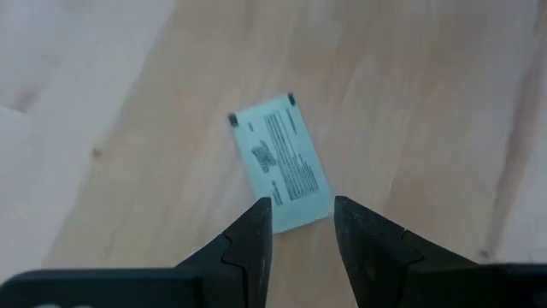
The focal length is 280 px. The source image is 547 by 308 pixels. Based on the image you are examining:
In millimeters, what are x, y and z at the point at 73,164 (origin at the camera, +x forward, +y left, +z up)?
(136, 100, -4)

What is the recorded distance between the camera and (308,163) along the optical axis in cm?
13.3

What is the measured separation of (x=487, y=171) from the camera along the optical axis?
131 mm

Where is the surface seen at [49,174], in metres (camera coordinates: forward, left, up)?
(0.135, 0.112, -0.009)

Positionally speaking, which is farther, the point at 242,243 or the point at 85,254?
the point at 85,254

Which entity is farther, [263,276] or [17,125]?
[17,125]

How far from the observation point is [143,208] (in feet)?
0.43

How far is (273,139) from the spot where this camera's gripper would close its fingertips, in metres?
0.04

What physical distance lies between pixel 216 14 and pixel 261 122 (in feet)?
0.22

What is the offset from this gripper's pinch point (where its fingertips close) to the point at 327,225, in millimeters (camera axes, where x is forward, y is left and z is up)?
(18, -14, -12)

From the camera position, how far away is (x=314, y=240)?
12.6cm

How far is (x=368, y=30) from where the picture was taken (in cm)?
14.8

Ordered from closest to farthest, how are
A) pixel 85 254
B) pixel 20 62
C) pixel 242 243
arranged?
1. pixel 242 243
2. pixel 85 254
3. pixel 20 62

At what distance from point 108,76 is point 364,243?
0.487 feet

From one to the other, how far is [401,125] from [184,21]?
128mm

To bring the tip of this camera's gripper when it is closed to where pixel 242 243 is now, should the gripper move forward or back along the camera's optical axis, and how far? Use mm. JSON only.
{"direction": "back", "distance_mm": 41}

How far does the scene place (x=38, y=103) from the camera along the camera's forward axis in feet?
0.47

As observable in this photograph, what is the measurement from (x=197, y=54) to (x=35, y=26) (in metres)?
0.09

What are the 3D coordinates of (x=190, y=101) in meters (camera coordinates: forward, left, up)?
(0.141, 0.044, 0.028)

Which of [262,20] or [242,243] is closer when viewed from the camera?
[242,243]

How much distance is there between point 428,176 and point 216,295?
0.12 m

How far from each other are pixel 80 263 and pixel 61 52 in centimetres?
11.1

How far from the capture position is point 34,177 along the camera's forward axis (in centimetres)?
13.5

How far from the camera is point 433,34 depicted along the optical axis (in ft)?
0.48

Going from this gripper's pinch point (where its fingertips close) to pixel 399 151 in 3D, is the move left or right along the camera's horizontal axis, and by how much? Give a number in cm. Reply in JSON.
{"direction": "right", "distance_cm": 5.0}

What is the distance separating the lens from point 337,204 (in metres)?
0.10

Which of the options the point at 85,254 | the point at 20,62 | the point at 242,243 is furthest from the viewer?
the point at 20,62
